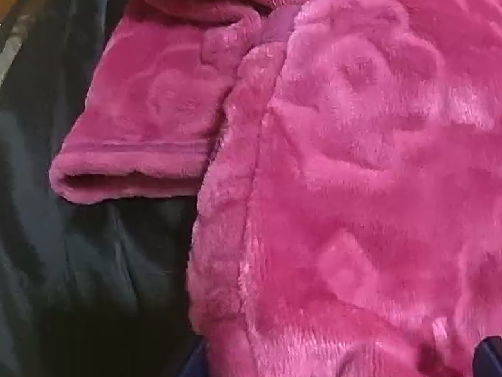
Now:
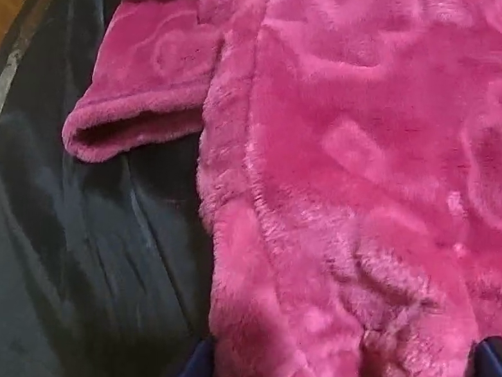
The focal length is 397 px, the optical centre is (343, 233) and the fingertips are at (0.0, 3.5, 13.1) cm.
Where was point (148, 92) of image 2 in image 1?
[140, 152]
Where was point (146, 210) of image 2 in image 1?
[131, 264]
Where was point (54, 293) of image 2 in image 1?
[32, 319]
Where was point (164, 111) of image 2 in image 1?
[155, 176]
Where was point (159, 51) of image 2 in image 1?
[156, 92]
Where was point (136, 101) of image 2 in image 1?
[127, 159]
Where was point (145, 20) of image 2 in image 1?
[146, 46]
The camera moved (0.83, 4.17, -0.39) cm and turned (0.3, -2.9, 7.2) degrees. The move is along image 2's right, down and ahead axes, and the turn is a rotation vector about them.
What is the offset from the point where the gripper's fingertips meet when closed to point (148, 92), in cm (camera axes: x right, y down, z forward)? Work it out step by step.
In image 1: (140, 152)
Lens distortion: too large to triangulate
Depth by eye ≈ 18.1 cm
Right of the camera ≈ -10.2 cm
Down from the camera ≈ -7.3 cm
From the fingertips = (right, down, depth) - fingertips = (-10.2, -7.3, 18.1) - (0.0, 3.5, 13.1) = (-10.2, -10.8, 5.0) cm
Is that point where the fingertips would close? no
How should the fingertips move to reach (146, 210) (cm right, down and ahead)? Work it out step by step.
In image 1: (131, 264)
Lens distortion: too large to triangulate
Depth by eye ≈ 17.8 cm
Right of the camera ≈ -9.7 cm
Down from the camera ≈ -1.1 cm
From the fingertips = (right, down, depth) - fingertips = (-9.7, -1.1, 17.8) - (0.0, 3.5, 13.1) = (-9.7, -4.6, 4.7) cm
Is that point where the fingertips would close? no
